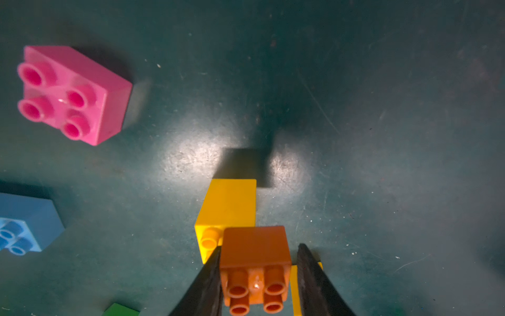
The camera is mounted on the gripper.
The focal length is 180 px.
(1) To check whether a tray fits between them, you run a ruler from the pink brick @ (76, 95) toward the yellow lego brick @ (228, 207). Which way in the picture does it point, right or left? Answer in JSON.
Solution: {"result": "right"}
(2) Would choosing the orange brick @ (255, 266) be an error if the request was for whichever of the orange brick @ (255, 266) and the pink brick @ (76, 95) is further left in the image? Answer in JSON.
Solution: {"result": "yes"}
